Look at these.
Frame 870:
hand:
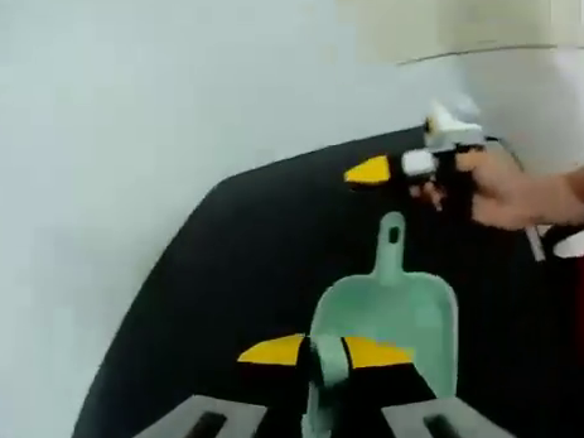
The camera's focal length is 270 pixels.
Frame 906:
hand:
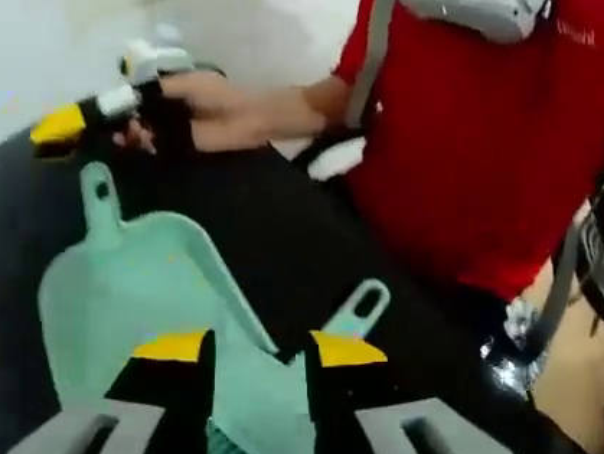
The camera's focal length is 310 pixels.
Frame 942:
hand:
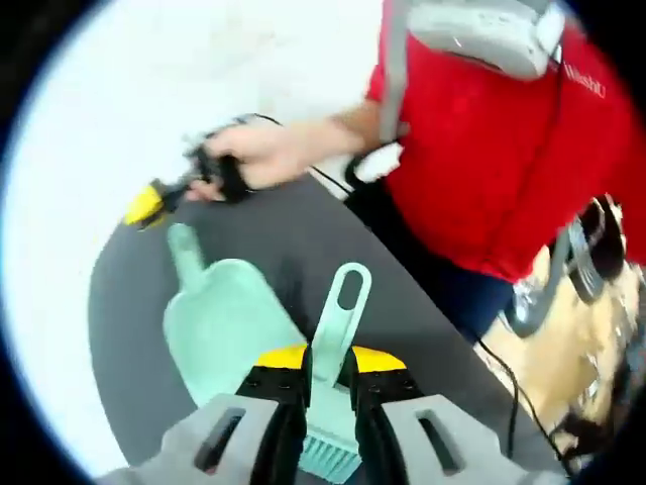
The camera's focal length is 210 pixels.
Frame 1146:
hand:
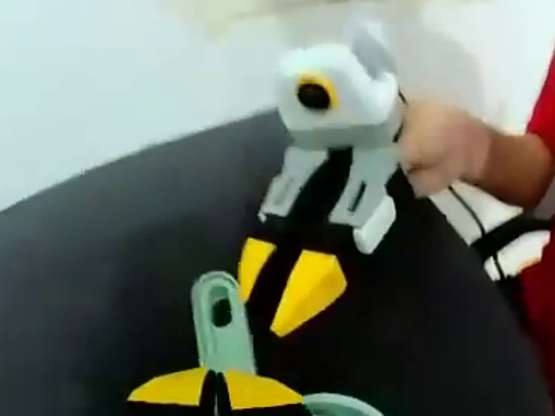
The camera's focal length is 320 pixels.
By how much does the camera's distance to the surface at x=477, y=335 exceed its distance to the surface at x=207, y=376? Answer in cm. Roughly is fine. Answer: 6 centimeters
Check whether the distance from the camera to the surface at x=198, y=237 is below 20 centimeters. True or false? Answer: false
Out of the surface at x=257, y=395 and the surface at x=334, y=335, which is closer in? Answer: the surface at x=257, y=395
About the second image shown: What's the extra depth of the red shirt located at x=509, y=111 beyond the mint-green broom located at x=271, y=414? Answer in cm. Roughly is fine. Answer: 5 centimeters
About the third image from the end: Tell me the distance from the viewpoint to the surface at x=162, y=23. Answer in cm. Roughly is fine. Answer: 44 centimeters
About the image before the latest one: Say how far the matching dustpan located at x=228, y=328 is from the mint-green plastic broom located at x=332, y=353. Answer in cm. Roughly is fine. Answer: 12 centimeters
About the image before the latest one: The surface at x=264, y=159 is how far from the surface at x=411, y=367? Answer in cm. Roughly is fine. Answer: 26 centimeters
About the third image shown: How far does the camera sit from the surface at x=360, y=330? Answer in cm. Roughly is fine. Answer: 17 centimeters
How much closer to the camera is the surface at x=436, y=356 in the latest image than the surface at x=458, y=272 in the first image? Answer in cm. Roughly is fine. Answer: 8 centimeters
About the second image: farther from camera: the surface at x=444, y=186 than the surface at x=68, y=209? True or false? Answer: true
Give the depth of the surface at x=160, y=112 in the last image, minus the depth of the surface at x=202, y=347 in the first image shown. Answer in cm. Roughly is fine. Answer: 14 centimeters
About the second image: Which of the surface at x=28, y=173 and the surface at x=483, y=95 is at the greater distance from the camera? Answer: the surface at x=28, y=173
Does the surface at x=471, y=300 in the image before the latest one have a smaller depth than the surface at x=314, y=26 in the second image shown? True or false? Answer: true
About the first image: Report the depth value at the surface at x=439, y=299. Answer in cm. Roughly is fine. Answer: 22 centimeters
